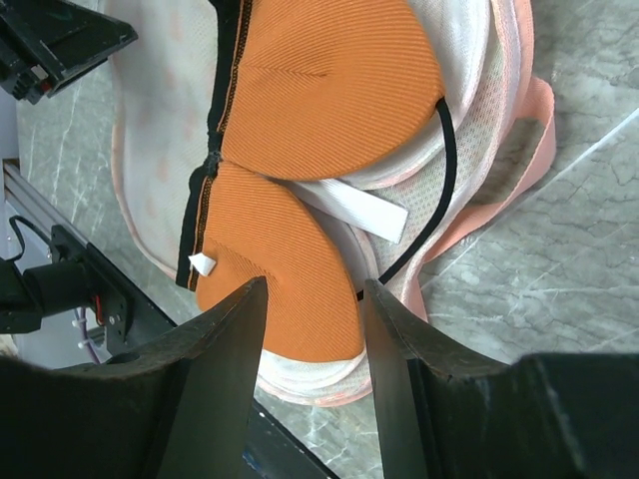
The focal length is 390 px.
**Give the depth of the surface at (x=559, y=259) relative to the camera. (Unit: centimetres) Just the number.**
19.0

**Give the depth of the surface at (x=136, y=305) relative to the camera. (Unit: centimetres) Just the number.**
45.5

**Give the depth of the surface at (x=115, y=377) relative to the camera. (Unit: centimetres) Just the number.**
4.7

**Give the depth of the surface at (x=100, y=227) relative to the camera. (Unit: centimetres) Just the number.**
47.6

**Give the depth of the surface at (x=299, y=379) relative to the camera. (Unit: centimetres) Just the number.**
26.8

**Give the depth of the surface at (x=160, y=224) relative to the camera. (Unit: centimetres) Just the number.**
39.2

